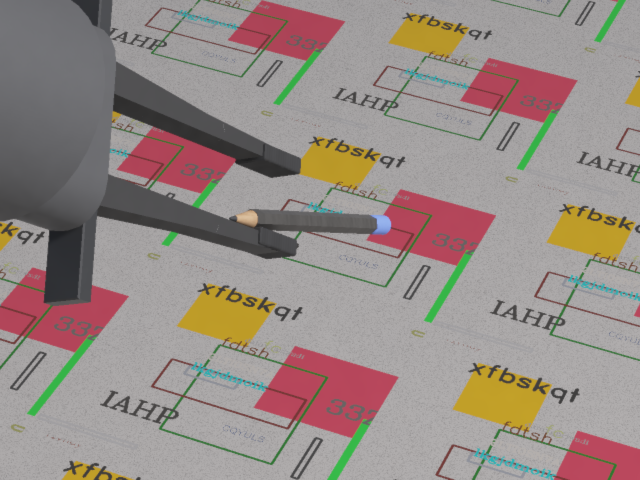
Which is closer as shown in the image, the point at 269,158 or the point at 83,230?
the point at 83,230

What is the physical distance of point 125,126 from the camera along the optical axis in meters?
2.41

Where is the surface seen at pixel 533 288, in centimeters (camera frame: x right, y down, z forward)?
(20.9, 4.7, 222.0)

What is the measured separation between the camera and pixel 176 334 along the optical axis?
2.14 metres

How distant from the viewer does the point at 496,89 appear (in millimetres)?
2499

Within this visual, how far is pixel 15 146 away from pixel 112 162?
173.2 centimetres

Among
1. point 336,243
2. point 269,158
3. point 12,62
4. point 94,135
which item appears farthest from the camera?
point 336,243

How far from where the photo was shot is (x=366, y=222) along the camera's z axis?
818mm

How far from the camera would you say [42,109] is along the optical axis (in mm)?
634

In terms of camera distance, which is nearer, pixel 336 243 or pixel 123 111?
pixel 123 111

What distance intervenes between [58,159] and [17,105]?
26 mm

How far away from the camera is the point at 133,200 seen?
70.6 centimetres

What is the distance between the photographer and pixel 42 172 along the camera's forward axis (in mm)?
646

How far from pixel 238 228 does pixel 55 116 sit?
0.413ft

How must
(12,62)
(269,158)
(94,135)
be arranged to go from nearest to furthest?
(12,62) < (94,135) < (269,158)

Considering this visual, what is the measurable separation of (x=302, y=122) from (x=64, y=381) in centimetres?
48.5

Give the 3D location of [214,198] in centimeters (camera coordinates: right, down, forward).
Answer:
(-10.8, -4.2, 231.6)

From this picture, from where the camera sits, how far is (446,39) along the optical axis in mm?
2577

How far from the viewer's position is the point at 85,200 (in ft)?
2.22

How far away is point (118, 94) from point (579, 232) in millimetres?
1624

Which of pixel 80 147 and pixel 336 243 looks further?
pixel 336 243

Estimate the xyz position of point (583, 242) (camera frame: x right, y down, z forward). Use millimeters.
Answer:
(265, 3, 2282)

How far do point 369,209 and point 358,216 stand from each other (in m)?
1.50
